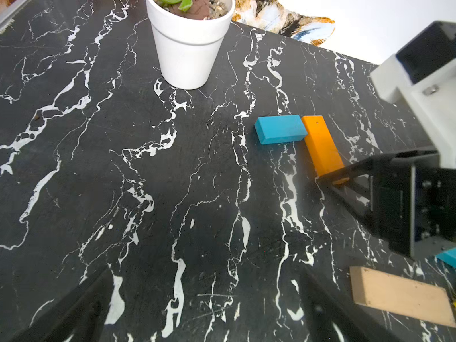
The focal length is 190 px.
<question>lateral/vertical alignment correction for the teal block at <281, 128>
a. left: 9 centimetres, up: 2 centimetres
b. right: 9 centimetres, up: 2 centimetres</question>
<answer>b</answer>
<question>Work out how far the gripper fingertips are from the orange block at <321, 147>.
a. 36 centimetres
b. 21 centimetres</question>
<answer>b</answer>
<question>If the end effector travels 30 centimetres straight along where it's pointed, does it stop short of the teal block at <281, 128>?
a. No
b. Yes</question>
<answer>a</answer>
